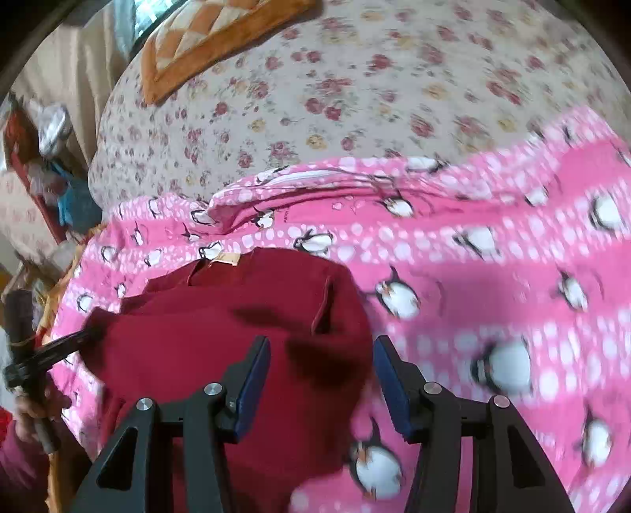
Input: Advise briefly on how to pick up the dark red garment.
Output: Pinch a raised fold and lift gently.
Input: Estimate depth: the blanket seen at <492, 276>. Report lengths in inches.
Output: 7.2
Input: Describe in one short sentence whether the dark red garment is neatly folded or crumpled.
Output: The dark red garment is crumpled.
Input: Give me the range from the camera to point <158, 266>. Report lengths in inches.
Output: 16.5
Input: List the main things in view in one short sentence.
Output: There is a dark red garment, a pink penguin-patterned blanket, floral fabric, a cushion with an orange-brown border, black grippers and part of a person's hand.
Input: Report the depth value at point <407, 465>. Report lengths in inches.
Output: 4.5
